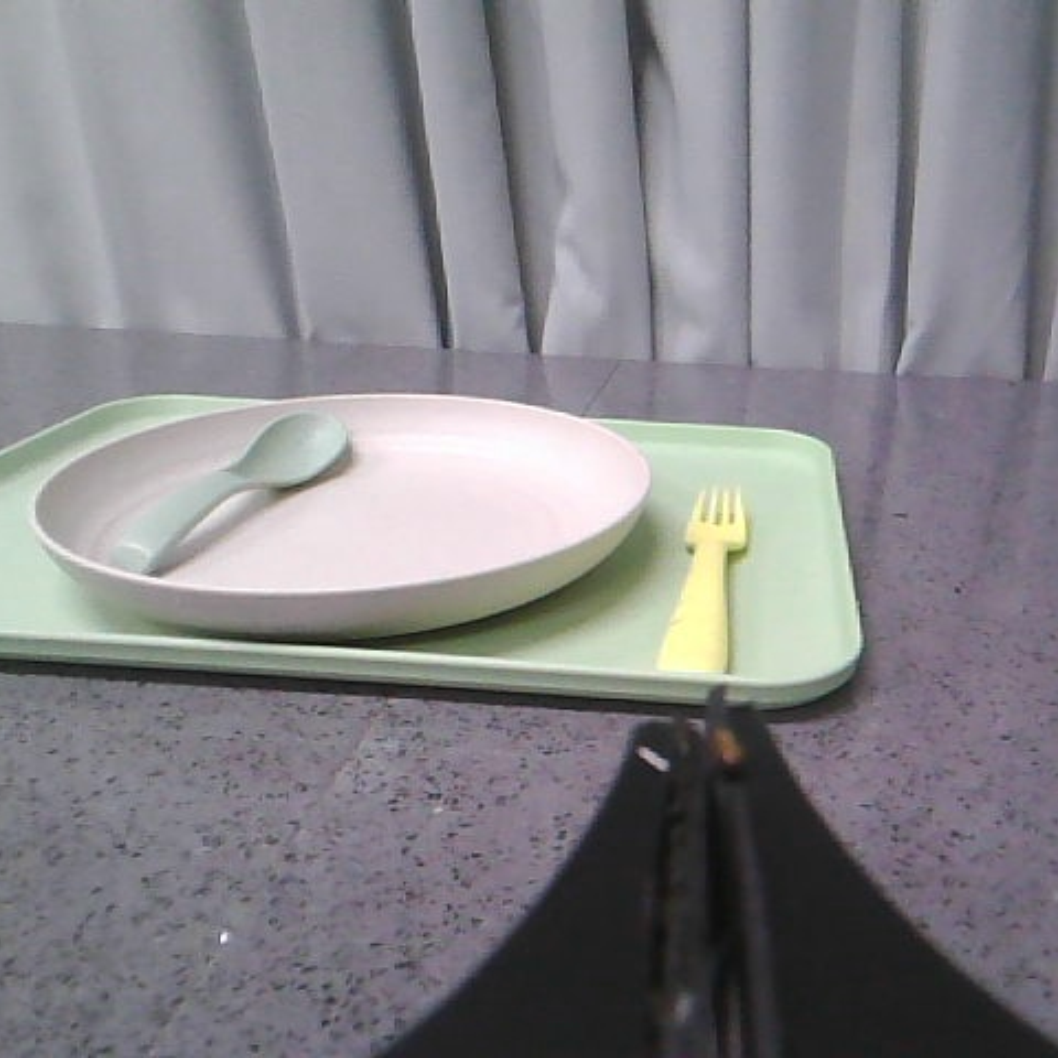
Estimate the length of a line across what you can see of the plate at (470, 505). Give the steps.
Real size ~ 20.8 cm
Opposite edges: (31, 516), (638, 516)
Size in the image = 638 - 31 = 607 px
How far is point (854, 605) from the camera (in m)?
0.37
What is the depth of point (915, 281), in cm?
71.6
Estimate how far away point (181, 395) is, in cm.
63.2
